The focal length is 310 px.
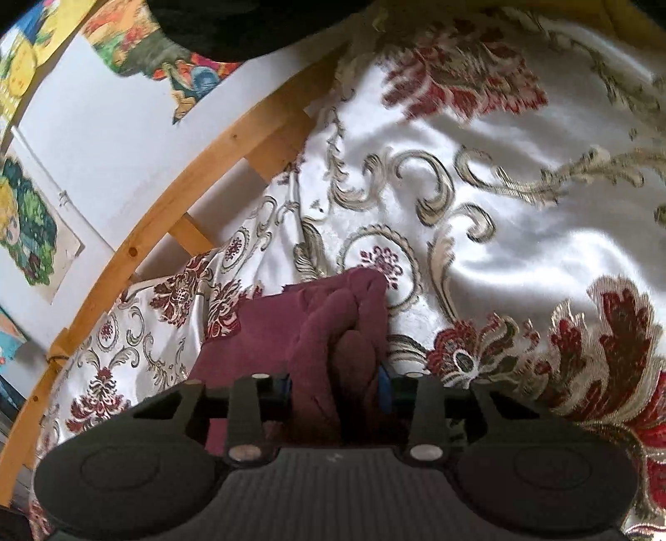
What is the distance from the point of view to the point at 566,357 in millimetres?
98

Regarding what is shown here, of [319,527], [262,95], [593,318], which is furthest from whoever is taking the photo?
[262,95]

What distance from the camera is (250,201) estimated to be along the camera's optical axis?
508 millimetres

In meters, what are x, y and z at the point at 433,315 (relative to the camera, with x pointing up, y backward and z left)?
(-0.016, -0.185, -0.060)

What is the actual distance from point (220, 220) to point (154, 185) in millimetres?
170

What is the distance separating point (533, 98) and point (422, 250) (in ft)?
0.510

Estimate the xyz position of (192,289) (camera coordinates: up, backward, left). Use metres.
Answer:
(0.000, -0.477, 0.239)

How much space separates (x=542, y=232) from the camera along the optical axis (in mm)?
126

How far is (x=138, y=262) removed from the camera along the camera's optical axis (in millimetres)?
508

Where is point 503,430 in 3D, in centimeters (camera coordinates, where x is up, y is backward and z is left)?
(-3.4, -6.1, -4.0)

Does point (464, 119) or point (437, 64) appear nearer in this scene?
point (464, 119)

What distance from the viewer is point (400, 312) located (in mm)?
202

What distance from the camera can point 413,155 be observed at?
21.2cm

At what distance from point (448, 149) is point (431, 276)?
0.295 ft

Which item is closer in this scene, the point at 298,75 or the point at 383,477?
the point at 383,477

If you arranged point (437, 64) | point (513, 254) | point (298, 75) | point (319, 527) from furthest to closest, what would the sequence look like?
point (298, 75), point (437, 64), point (513, 254), point (319, 527)

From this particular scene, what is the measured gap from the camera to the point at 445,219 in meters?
0.180

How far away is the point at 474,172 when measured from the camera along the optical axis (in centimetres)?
17.1

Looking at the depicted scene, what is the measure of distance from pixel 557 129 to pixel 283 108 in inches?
15.55

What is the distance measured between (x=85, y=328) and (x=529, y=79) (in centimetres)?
88.7

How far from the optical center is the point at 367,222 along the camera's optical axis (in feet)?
0.827

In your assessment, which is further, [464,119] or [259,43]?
[259,43]

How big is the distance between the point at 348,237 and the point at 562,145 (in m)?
0.186
